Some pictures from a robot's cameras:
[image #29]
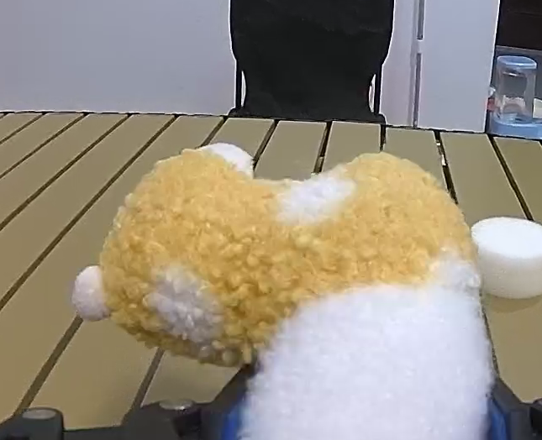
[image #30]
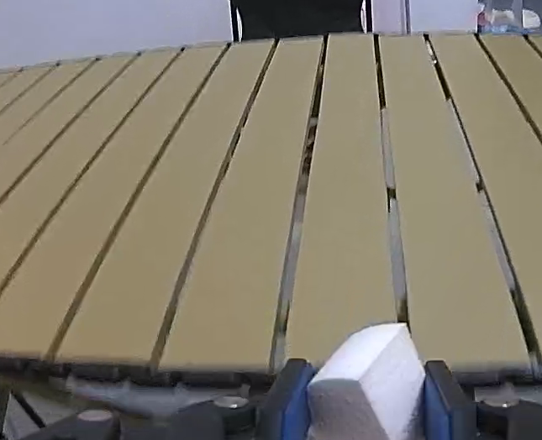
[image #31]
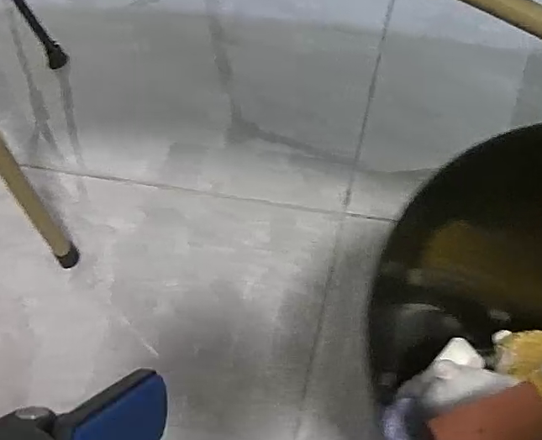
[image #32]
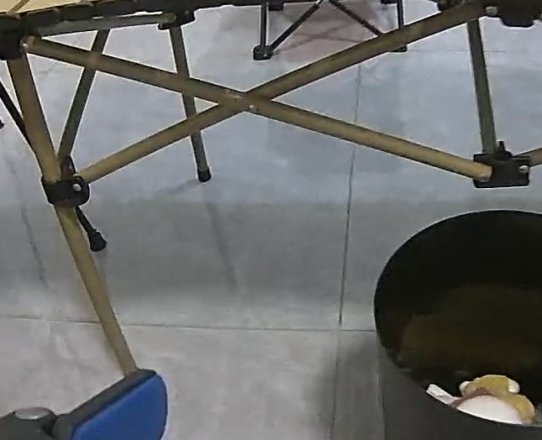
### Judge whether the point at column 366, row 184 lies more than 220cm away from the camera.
No

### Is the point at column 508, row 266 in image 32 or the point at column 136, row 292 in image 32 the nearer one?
The point at column 508, row 266 in image 32

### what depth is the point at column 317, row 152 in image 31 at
62.1cm

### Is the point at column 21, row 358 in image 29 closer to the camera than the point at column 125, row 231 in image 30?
Yes

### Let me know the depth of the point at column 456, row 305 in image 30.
30.1cm

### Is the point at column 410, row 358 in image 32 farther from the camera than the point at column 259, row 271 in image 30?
Yes

